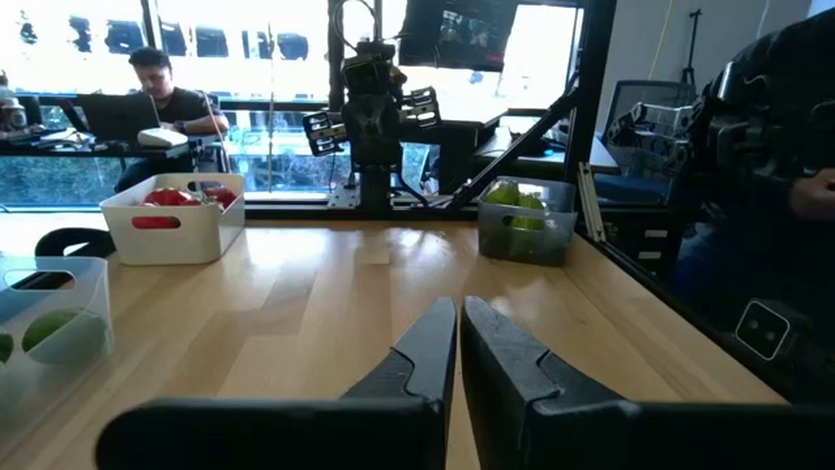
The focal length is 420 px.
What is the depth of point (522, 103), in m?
3.57
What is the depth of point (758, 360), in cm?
38.3
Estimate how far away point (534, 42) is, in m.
3.43
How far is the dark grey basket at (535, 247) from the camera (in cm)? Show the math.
Physical size: about 13.0 cm
Edge pixels: (479, 216), (573, 225)
Size in pixels = sqrt((573 - 479)^2 + (225 - 216)^2) = 94 px
Distance from the camera = focal length * physical size / size in pixels = 420 * 13.0 / 94 = 58.1 cm
